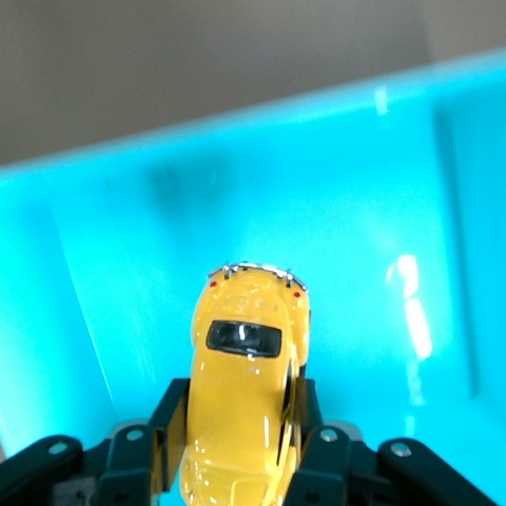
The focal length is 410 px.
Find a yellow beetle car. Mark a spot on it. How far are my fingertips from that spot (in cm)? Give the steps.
Where the fingertips would meet: at (244, 403), depth ≈ 16.4 cm
Yellow beetle car: at (253, 315), depth ≈ 14.8 cm
Forward = object depth - fingertip depth = 14.8 - 16.4 = -1.6 cm
Right of the fingertips ≈ 0.4 cm
Down from the fingertips ≈ -3.8 cm
Total distance = √(forward² + right² + down²) = √((-1.6)² + 0.4² + (-3.8)²) = 4.1 cm
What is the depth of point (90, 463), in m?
0.111
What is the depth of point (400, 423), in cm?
29.9
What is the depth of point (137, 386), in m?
0.332
